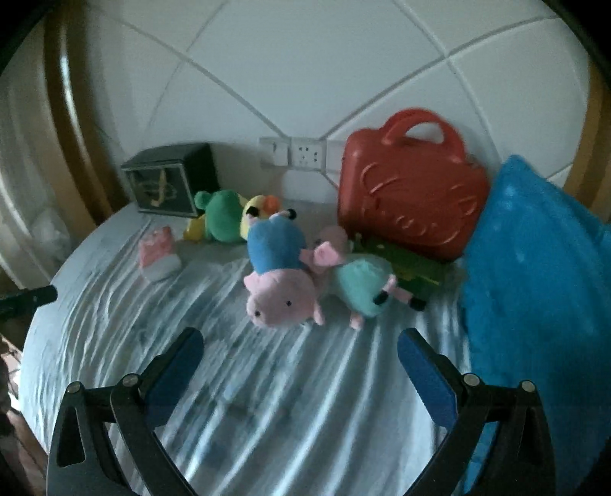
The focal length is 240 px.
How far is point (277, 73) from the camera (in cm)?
38.3
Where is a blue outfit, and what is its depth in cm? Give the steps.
Position in the image: (274, 243)
Edge pixels: (247, 248), (305, 240)
Size in pixels = √((305 − 247)² + (248 − 240)²) = 59 px
True size ≈ 9.0 cm
Distance = focal length × true size / size in pixels = 240 × 9.0 / 59 = 36.6 cm
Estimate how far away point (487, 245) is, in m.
0.26
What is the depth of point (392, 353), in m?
0.34
